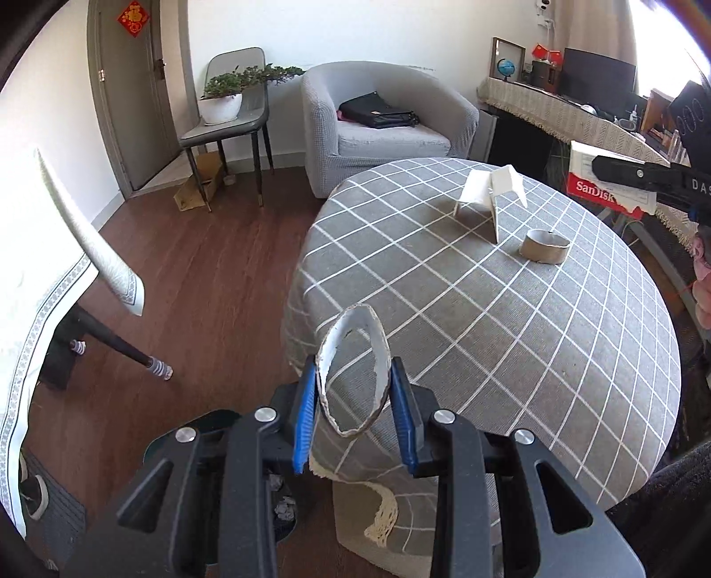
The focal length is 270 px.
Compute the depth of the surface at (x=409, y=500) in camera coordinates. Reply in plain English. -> About 16.3 cm.
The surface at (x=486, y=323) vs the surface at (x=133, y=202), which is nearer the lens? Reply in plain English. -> It looks like the surface at (x=486, y=323) is nearer.
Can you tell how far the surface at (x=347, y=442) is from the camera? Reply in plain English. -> Roughly 15.3 cm.
